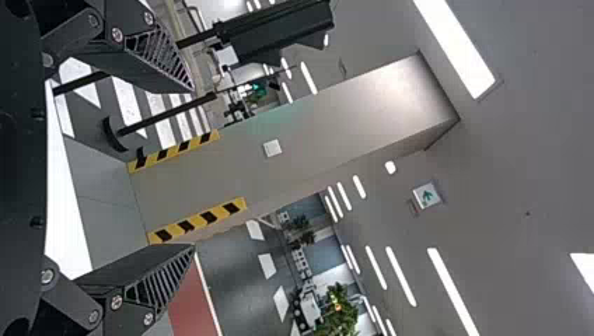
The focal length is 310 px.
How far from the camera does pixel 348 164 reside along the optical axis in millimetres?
2546

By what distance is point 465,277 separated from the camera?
356.8cm

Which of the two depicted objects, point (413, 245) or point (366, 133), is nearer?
point (366, 133)

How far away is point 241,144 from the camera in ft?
8.291

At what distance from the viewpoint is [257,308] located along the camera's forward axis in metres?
4.824

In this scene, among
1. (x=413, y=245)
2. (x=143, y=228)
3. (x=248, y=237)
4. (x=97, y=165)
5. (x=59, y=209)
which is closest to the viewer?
(x=59, y=209)

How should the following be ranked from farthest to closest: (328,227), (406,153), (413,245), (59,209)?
(328,227) → (413,245) → (406,153) → (59,209)

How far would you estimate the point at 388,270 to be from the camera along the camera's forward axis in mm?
7177

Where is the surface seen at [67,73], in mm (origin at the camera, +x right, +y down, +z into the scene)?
(-1729, -690, 2230)

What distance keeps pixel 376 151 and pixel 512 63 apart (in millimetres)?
1081

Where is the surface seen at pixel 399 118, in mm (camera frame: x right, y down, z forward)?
(818, -403, 2532)

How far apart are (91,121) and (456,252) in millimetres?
3872

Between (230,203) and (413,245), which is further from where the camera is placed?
(413,245)

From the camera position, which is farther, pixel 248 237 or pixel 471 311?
pixel 248 237

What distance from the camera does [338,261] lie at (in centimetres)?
1138.7

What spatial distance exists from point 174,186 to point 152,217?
11.43 inches

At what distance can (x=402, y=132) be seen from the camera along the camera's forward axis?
2497mm

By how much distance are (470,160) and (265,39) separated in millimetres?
1960

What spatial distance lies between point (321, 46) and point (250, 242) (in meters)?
5.109

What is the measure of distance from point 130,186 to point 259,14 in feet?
5.459

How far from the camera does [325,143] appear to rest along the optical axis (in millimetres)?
2500

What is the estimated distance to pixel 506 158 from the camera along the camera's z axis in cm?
219.2

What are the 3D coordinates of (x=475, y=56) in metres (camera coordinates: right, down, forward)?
(1.184, -0.750, 2.057)
